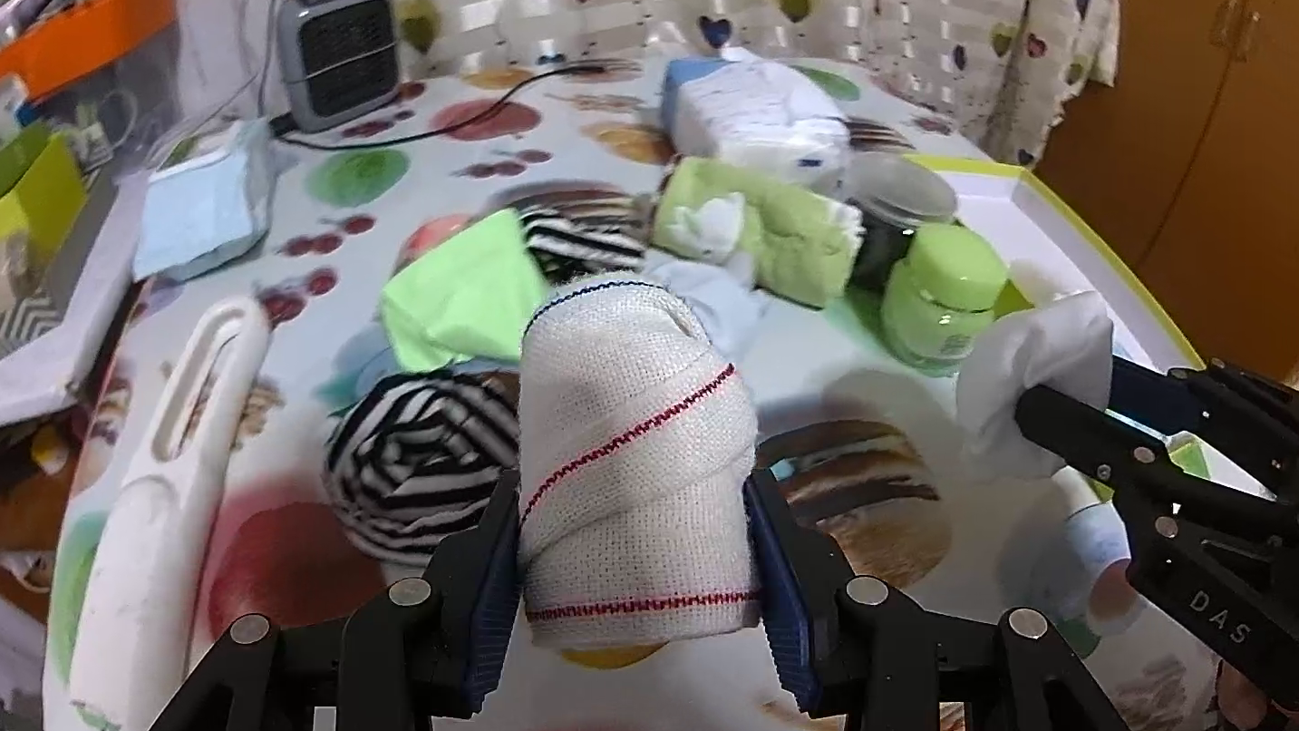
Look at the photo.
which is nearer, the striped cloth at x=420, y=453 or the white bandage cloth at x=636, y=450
the white bandage cloth
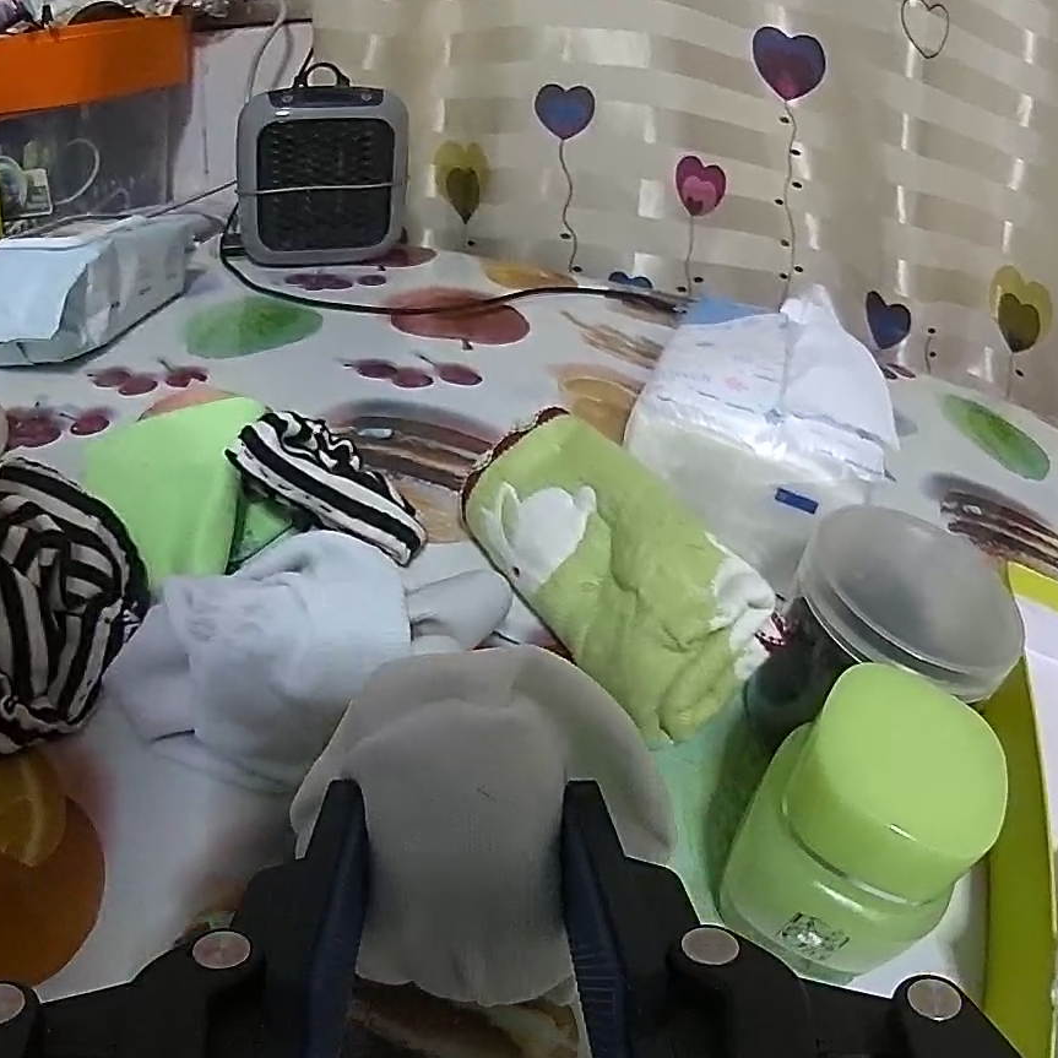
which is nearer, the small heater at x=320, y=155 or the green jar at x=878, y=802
the green jar
